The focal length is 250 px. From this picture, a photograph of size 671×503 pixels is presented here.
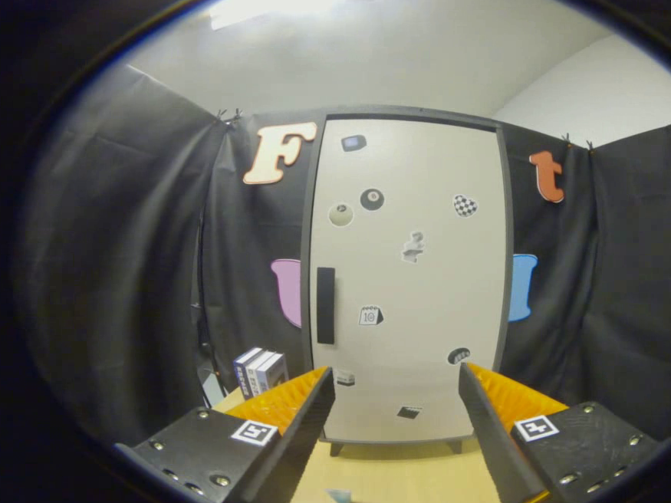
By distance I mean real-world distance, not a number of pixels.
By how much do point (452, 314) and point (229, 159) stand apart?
111.7 centimetres

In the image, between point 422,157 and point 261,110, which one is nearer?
point 422,157

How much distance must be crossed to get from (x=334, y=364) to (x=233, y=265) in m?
0.696

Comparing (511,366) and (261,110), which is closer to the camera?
(511,366)

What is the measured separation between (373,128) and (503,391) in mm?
518

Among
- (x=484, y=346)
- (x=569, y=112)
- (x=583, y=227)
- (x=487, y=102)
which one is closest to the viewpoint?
(x=484, y=346)

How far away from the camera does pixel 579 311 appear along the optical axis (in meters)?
0.713

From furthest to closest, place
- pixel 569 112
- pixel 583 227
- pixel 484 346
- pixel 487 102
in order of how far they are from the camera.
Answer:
pixel 487 102, pixel 569 112, pixel 583 227, pixel 484 346

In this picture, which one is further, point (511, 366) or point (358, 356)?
point (511, 366)

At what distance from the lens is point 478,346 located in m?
0.388

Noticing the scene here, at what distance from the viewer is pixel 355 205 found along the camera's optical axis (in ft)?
1.426

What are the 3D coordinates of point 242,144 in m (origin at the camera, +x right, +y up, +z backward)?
(-0.452, 0.550, -0.997)

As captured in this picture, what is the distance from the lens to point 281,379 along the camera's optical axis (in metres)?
0.724

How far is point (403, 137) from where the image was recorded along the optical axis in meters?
0.434

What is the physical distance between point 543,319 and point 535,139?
977mm

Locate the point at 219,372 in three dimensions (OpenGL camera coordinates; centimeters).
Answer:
(-58.4, -60.3, -95.7)

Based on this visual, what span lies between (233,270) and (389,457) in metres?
0.926

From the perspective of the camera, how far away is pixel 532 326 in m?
0.781

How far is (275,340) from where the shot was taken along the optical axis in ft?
3.013

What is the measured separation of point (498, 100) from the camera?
173.0cm

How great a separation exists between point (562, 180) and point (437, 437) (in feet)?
4.152

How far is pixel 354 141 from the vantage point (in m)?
0.452

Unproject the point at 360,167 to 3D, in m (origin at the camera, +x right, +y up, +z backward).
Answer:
(0.038, 0.178, -0.441)
